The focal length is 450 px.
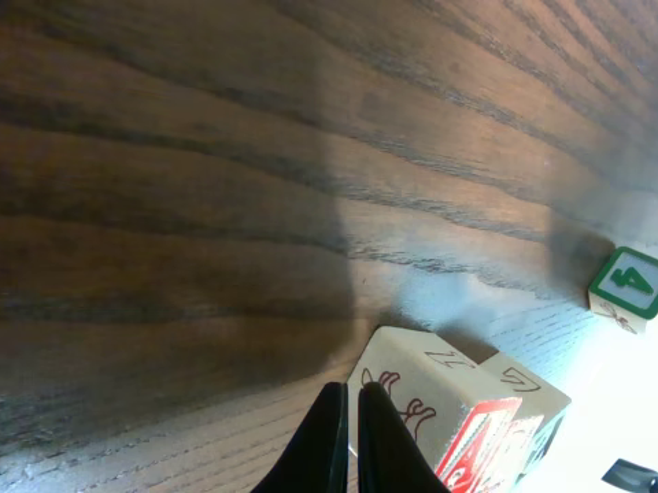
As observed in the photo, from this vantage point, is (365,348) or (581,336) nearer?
(365,348)

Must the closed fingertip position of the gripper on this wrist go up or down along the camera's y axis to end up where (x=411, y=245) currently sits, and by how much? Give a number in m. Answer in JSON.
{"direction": "up", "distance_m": 0.034}

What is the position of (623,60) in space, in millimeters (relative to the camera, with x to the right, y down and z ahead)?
(92, -58, 134)

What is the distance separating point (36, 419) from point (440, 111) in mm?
88

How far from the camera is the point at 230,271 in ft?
0.248

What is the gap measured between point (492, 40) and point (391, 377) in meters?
0.078

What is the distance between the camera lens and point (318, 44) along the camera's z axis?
0.068m

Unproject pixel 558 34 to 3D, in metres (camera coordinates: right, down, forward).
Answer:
(0.057, -0.052, 0.107)

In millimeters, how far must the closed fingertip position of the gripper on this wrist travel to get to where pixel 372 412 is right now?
20

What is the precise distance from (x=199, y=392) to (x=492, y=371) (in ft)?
0.367

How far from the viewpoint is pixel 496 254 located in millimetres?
135

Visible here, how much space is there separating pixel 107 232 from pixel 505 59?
0.288 ft

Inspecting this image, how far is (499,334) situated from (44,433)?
145mm

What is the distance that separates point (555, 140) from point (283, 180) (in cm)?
9.5

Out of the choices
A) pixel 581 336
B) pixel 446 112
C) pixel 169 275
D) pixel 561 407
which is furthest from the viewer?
pixel 581 336

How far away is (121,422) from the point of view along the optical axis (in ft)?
0.245

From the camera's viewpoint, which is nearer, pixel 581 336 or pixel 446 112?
pixel 446 112

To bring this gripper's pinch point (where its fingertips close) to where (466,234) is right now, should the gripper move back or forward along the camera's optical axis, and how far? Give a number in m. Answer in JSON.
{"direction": "forward", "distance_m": 0.024}

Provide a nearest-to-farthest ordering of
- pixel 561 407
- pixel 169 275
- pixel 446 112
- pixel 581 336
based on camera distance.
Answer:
pixel 169 275 < pixel 446 112 < pixel 561 407 < pixel 581 336

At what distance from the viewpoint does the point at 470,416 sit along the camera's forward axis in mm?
96

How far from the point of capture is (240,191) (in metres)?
0.070

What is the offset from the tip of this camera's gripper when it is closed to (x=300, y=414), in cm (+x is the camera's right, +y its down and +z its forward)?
(-1.0, 0.6, 1.2)

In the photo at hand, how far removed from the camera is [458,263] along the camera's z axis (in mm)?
123

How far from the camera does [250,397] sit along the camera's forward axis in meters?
0.093

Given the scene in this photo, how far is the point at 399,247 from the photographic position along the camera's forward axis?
0.102m

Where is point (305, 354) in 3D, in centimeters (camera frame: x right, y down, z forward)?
(-0.5, 2.3, 9.7)
